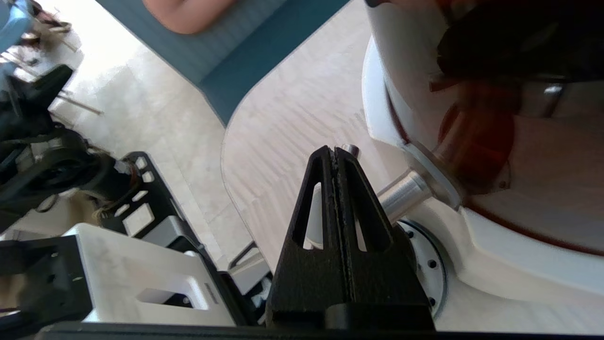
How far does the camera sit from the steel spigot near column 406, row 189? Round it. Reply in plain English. 14 centimeters, roughly.
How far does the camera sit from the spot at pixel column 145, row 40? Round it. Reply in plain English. 98 centimeters, roughly.
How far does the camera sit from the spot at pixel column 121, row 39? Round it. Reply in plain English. 271 centimeters, roughly.
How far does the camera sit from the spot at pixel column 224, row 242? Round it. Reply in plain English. 143 centimeters, roughly.
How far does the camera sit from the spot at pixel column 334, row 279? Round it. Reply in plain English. 7 centimeters, roughly.
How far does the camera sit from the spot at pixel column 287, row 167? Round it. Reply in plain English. 46 centimeters, roughly.
